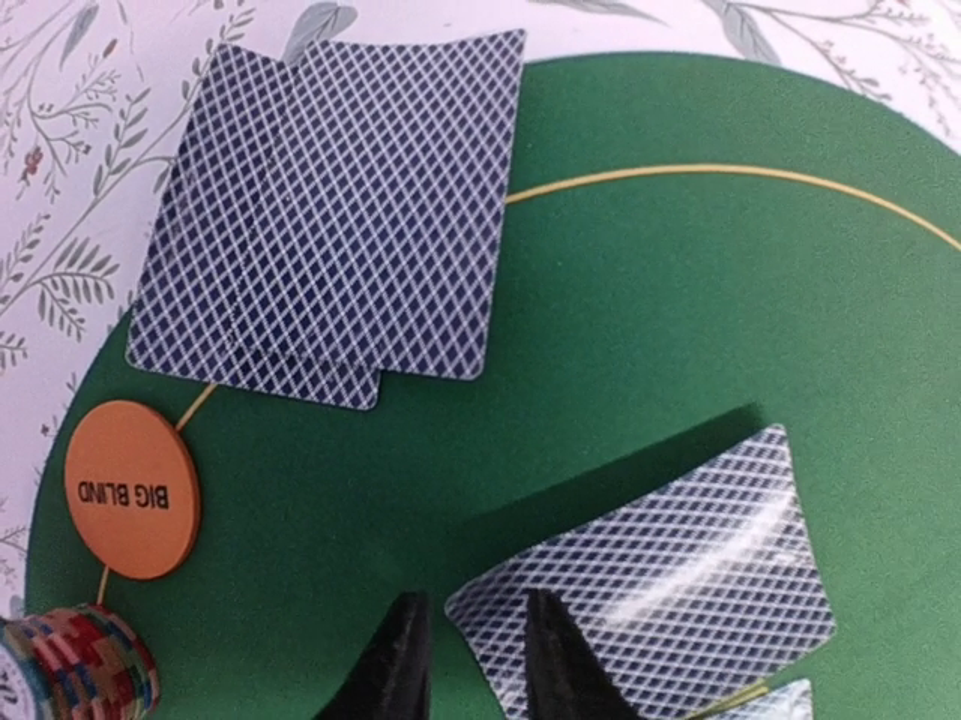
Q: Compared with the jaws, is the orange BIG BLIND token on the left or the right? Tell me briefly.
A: Easy: left.
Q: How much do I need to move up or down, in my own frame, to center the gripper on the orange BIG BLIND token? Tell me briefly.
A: Roughly 1.1 cm up.
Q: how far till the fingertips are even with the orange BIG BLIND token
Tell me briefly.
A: Approx. 2.4 cm.
